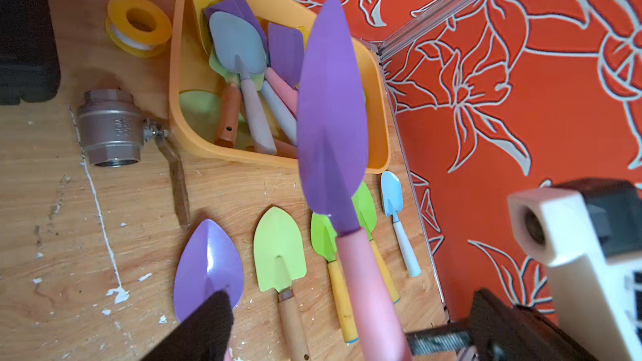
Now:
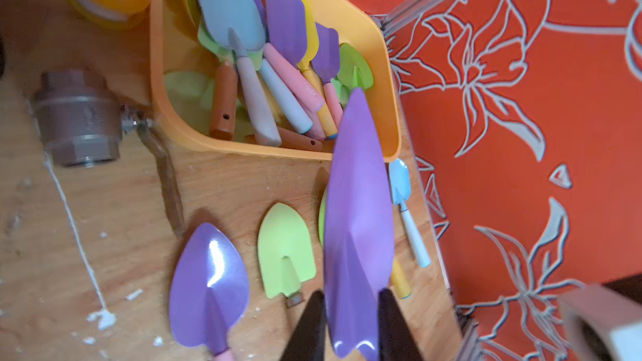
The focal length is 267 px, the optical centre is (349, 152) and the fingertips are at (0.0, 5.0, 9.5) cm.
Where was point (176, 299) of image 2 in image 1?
[179, 283]
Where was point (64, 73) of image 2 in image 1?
[102, 91]
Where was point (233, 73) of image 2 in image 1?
[237, 93]
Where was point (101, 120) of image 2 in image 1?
[128, 129]
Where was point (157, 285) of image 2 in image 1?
[165, 270]
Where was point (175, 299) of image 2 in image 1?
[178, 283]
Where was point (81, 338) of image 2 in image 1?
[100, 309]
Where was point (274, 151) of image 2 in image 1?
[270, 159]
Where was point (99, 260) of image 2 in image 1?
[119, 245]
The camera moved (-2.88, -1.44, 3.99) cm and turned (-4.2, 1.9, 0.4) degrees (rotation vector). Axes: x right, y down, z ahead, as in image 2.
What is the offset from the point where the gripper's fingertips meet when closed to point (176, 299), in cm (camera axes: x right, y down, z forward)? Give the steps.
In image 1: (179, 283)
Lens distortion: small
Without the rotation = (179, 283) rotated by (4.2, -1.9, -0.4) degrees = (173, 263)
Shift in y = 263 - 299 = -36 px
Pixels from centre = 263 - 152 = 111 px
Depth = (focal length × move down - pixels from centre × move ahead) / shift = (267 × (-1.44) - 111 × 3.99) / (-36) = (-384.48 - 442.89) / (-36) = -827.37 / (-36) = 23.0 cm
Right of the camera ≈ -15.0 cm
Down from the camera ≈ 11.9 cm
From the fingertips = (right, down, depth) - fingertips = (-15.0, 11.9, 23.0) - (0.0, 5.0, 9.5) = (-15.0, 6.9, 13.5) cm
If I closed now, would that point be between the fingertips? no
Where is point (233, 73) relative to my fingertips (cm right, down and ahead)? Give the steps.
In image 1: (237, 93)
Lens distortion: small
Without the rotation = (237, 93) rotated by (4.2, -1.9, -0.4) degrees = (224, 72)
Shift in x = 224 - 233 = -9 px, too small to triangulate
Depth ≈ 29.3 cm
Right of the camera ≈ -12.8 cm
Down from the camera ≈ -8.1 cm
From the fingertips = (right, down, depth) - fingertips = (-12.8, -8.1, 29.3) - (0.0, 5.0, 9.5) = (-12.8, -13.1, 19.8) cm
If I closed now, would that point be between the fingertips? no
